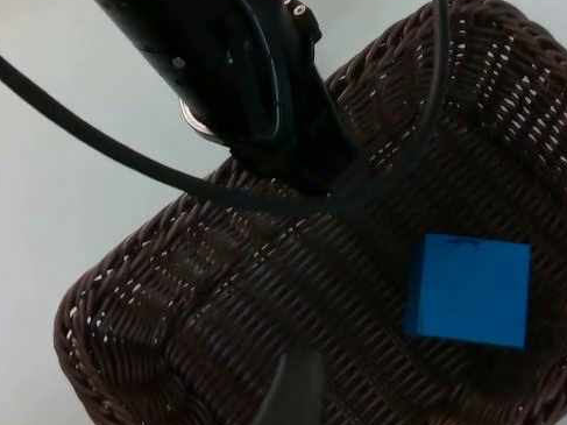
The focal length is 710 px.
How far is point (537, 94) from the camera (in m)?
0.387
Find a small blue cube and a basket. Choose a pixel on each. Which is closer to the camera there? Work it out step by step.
Small blue cube: pixel (469, 283), depth ≈ 33.9 cm
Basket: pixel (175, 332), depth ≈ 39.6 cm
Compare the depths: 33.9 < 39.6
Closer to the camera: small blue cube
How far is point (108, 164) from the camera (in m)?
0.437
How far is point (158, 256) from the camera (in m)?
0.364
